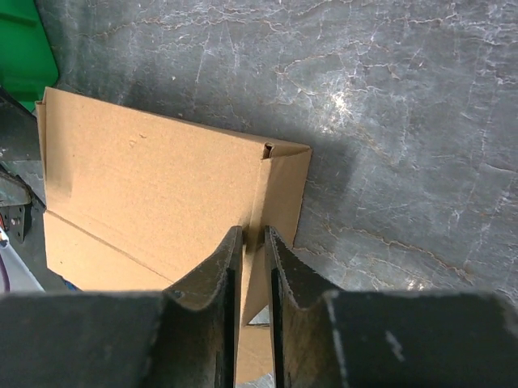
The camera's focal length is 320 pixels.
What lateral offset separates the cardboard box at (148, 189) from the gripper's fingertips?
Left by 5.8 cm
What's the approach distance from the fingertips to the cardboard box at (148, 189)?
3.4 cm
